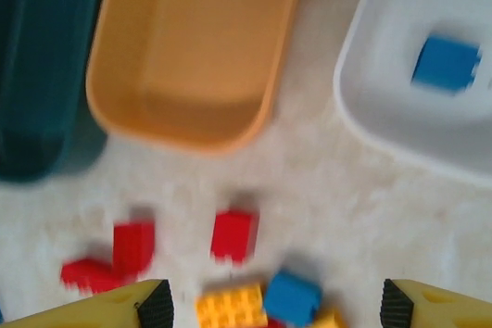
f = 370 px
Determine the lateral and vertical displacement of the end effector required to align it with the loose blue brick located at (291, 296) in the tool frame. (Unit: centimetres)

The sideways and vertical offset from the gripper's axis to the loose blue brick located at (291, 296) is 1.3 cm to the right and 15.7 cm down.

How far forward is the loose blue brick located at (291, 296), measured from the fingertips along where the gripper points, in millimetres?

The approach depth from the fingertips to the loose blue brick located at (291, 296) is about 150 mm.

